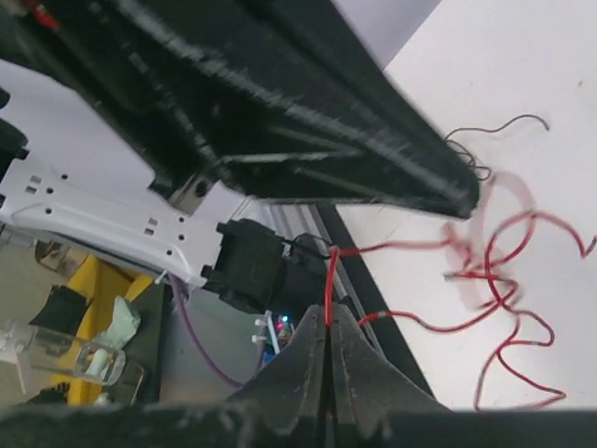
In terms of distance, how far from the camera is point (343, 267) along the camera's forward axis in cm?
57.3

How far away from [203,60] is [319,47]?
0.098ft

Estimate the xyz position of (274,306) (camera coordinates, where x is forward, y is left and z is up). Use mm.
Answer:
(530, 26, -90)

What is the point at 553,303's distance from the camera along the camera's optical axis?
356 mm

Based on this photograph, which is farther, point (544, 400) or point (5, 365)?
point (5, 365)

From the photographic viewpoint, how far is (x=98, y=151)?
2.388 ft

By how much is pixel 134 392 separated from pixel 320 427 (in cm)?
80.2

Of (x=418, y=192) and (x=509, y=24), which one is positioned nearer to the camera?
(x=418, y=192)

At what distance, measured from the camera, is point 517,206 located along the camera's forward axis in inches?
16.57

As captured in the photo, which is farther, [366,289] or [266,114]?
[366,289]

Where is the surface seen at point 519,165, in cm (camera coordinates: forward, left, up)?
(43.8, -20.3, 5.4)

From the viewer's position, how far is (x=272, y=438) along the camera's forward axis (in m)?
0.040

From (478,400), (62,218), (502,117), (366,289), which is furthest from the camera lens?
(366,289)

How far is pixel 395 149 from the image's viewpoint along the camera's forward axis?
0.134m

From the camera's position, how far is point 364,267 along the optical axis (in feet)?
1.796

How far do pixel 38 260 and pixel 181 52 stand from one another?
328.6cm

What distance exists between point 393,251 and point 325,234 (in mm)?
131

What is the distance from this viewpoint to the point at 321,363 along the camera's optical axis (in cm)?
9.5

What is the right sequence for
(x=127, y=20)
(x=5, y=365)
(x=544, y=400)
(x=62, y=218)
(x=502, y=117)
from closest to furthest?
(x=127, y=20) < (x=544, y=400) < (x=62, y=218) < (x=502, y=117) < (x=5, y=365)

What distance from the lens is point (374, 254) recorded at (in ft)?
1.782

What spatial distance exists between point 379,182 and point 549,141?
345 millimetres

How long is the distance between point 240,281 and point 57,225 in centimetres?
16.9

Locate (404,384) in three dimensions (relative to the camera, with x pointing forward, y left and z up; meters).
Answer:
(0.083, -0.019, -0.028)
